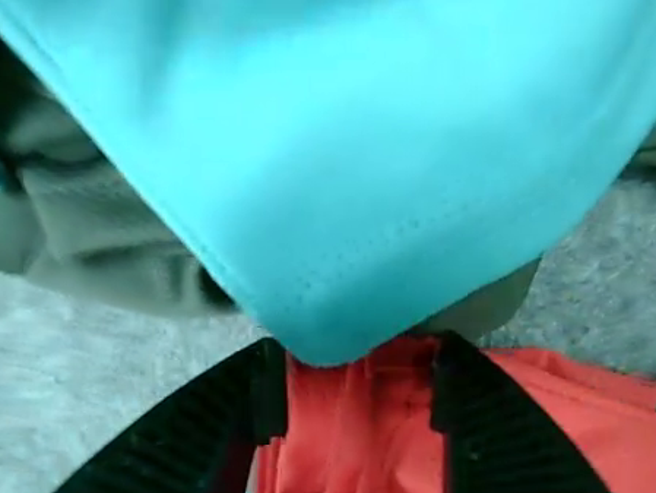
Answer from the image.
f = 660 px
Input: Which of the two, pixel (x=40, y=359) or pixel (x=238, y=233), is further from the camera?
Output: I think pixel (x=40, y=359).
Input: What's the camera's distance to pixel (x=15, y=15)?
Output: It's roughly 75 mm from the lens.
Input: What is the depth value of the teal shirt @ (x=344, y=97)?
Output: Looks like 83 mm.
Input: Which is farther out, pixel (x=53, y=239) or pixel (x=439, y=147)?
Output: I think pixel (x=53, y=239).
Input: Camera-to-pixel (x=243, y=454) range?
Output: Its depth is about 110 mm.
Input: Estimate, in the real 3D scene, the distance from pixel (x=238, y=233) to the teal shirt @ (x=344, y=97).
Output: Around 22 mm.
